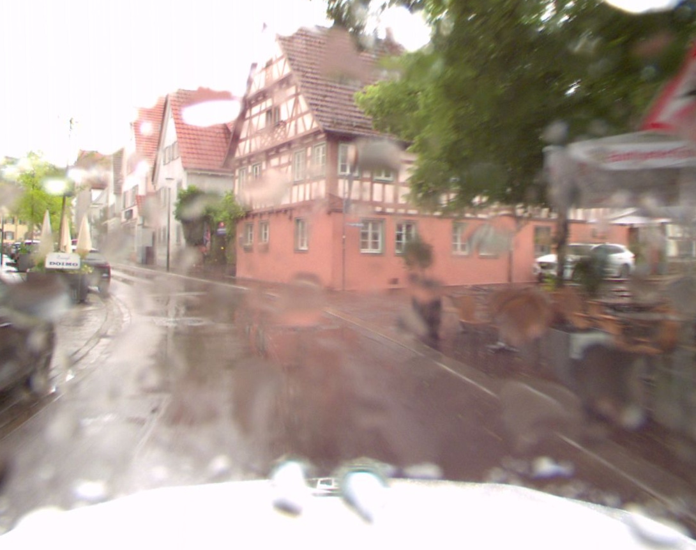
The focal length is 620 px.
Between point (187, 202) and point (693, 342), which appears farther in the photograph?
point (187, 202)

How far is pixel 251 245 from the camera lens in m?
27.3

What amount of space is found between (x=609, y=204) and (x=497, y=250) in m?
15.5

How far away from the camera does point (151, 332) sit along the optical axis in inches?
438

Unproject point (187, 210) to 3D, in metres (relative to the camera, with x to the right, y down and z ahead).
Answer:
(-8.69, -3.46, 32.71)

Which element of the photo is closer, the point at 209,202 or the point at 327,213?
the point at 327,213

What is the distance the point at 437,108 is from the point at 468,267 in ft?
48.3

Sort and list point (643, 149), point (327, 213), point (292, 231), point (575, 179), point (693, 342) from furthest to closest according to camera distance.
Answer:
1. point (292, 231)
2. point (327, 213)
3. point (575, 179)
4. point (693, 342)
5. point (643, 149)

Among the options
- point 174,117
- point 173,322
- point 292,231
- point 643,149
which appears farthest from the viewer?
point 174,117

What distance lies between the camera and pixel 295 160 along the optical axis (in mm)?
23537

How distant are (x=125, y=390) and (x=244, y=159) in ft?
72.0

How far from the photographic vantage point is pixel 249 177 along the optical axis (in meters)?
27.2

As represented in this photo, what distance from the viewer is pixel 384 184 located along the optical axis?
22.5 m

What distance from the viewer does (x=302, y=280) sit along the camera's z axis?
23324 millimetres

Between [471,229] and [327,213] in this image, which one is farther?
[471,229]

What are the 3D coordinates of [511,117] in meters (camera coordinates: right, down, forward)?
(2.56, -2.48, 9.81)

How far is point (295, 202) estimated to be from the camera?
2343 centimetres

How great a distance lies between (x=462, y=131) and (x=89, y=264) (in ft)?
42.9

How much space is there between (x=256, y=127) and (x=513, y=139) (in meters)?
16.8

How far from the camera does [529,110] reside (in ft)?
32.6

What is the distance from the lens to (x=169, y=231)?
3866cm

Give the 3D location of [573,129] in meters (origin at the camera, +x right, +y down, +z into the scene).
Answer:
(4.76, -3.06, 13.23)

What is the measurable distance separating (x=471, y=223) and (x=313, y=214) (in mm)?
6506
